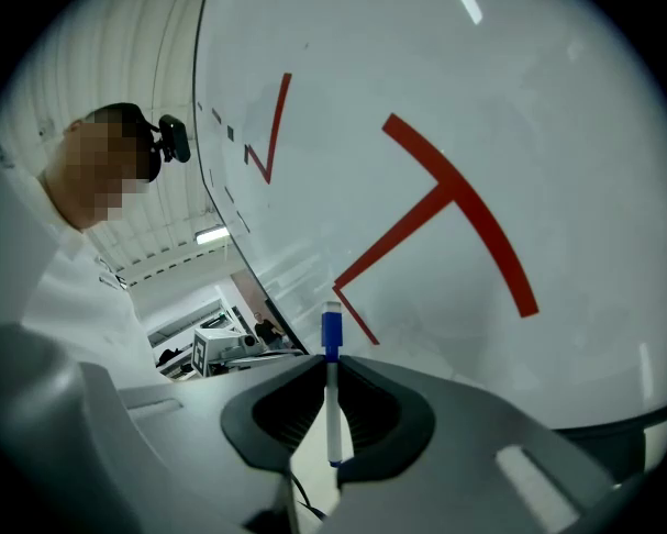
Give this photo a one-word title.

Whiteboard

what depth is the whiteboard marker at column 333, row 400 at
[mm] Digits only.

97

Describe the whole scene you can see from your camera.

A gripper holds a marker with a blue end in front of a large whiteboard that has thick red lines on it. To the left, a person with a dark device strapped to their head leans into view under a white ceiling. Further back there is a bright room with a lit ceiling lamp and some equipment.

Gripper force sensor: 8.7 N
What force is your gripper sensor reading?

My gripper force sensor is reading 8.7 N.

How far are the spot at pixel column 386, row 232 and the whiteboard marker at column 333, row 400 from each other? [mm] Digits only.

121

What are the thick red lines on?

The thick red lines are on the whiteboard.

